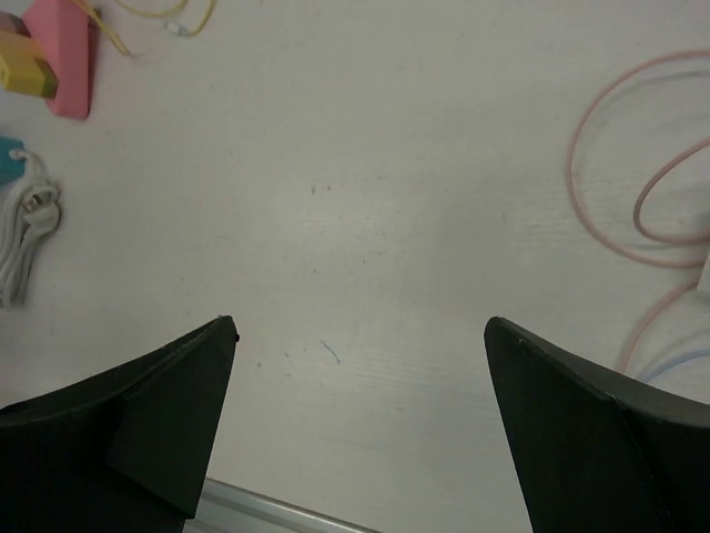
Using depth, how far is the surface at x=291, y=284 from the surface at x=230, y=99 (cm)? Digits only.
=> 18.5
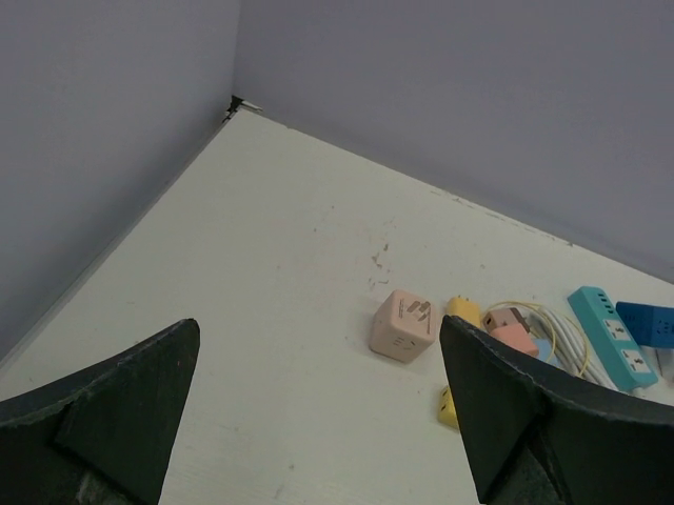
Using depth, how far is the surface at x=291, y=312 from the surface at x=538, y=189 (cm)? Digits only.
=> 53.1
